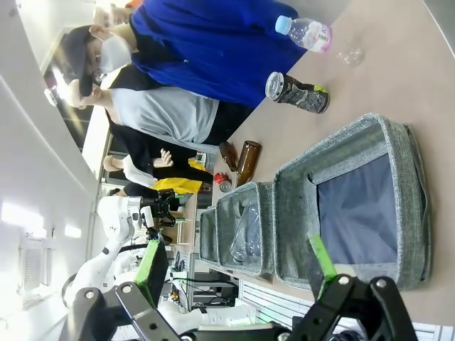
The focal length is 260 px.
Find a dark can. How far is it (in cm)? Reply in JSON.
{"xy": [283, 89], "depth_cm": 46.4}
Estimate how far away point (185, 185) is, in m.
2.573
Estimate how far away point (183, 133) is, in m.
1.281
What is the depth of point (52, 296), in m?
2.614
